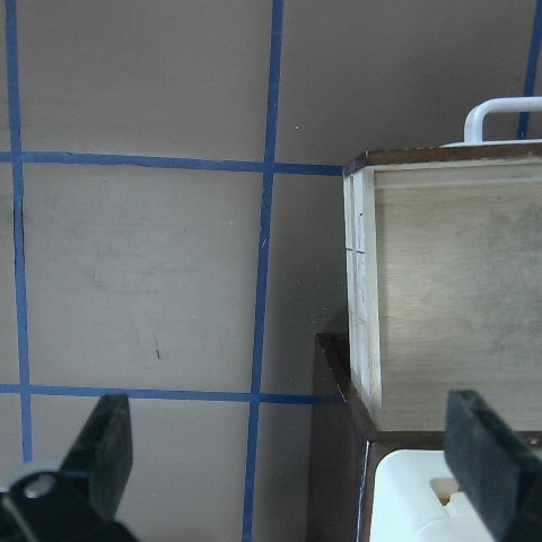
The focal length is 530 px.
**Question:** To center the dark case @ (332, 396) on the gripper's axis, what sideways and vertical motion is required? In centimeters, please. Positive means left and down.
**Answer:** -5.1, 12.4

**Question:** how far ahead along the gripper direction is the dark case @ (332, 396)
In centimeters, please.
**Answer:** 26.3

